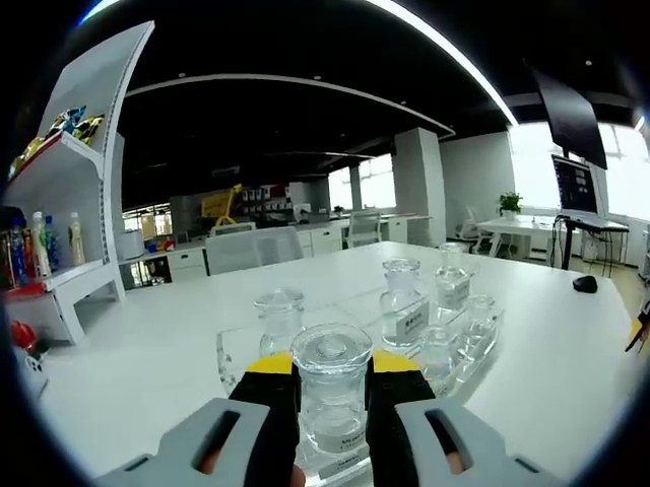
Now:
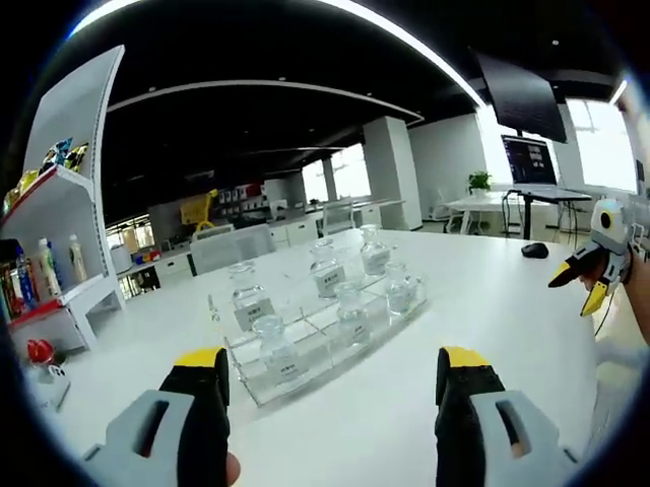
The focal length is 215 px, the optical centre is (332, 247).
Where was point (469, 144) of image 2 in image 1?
[500, 163]
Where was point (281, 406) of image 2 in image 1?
out of view
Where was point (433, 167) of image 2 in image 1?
[461, 185]
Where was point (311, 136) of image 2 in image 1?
[341, 142]
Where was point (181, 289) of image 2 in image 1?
[191, 287]
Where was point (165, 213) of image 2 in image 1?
[186, 204]
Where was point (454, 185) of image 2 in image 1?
[483, 204]
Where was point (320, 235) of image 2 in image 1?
[344, 245]
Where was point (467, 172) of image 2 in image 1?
[498, 193]
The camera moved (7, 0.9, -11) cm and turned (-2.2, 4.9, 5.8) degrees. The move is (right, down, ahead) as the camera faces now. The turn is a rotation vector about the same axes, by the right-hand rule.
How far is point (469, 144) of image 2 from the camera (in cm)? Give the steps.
In image 1: (500, 163)
Lens distortion: too large to triangulate
Depth by eye ≈ 351.2 cm
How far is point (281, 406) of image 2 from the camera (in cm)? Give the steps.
In image 1: out of view, so can't triangulate
Depth by eye ≈ 19.8 cm
